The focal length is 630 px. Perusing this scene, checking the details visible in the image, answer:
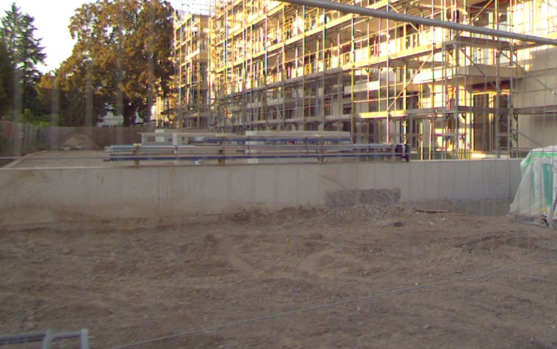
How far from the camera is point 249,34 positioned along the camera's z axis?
145 ft

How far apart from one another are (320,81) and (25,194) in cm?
2303

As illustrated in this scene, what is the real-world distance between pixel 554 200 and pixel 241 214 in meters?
4.79

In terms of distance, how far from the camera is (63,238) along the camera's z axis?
29.5ft

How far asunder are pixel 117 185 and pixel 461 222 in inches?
202

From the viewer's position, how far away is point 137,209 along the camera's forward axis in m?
9.72

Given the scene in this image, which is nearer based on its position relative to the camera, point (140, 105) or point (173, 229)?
point (173, 229)

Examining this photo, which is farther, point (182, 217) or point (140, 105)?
point (140, 105)

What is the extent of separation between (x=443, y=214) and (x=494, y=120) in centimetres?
1257

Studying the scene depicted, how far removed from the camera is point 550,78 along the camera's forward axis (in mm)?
18852

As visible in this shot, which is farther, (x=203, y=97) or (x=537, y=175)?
(x=203, y=97)

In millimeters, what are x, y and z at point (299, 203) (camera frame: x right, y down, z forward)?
(371, 458, 10463)

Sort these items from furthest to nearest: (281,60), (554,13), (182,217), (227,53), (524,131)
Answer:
(227,53) > (281,60) > (524,131) > (554,13) > (182,217)

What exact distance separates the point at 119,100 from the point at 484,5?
49494 mm

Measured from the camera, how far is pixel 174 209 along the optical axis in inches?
388

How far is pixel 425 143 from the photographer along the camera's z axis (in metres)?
26.0

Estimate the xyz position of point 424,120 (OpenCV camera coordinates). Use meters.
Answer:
(5.46, -1.92, 23.08)

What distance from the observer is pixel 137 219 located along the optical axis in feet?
31.9

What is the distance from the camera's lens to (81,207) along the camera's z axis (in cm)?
948

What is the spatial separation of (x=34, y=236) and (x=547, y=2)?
53.9 feet

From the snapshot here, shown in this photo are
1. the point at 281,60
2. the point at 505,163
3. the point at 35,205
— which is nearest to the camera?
the point at 35,205

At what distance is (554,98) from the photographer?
18.7 meters

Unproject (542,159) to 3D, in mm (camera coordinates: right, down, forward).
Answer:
(4019, -198, 9286)
